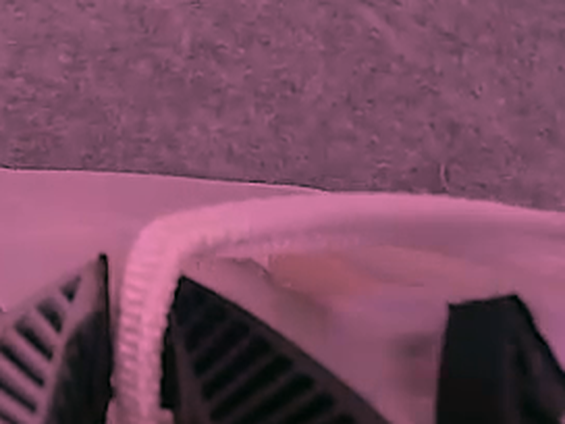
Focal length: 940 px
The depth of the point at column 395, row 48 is 38 cm.
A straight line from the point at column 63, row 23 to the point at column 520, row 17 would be 19 cm long.
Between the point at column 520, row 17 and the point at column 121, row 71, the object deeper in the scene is the point at column 520, row 17.
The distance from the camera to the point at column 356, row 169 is 35 cm.
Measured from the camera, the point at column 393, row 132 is 36 cm away.
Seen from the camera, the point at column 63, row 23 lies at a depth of 35 cm.
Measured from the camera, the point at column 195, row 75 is 35 cm away.
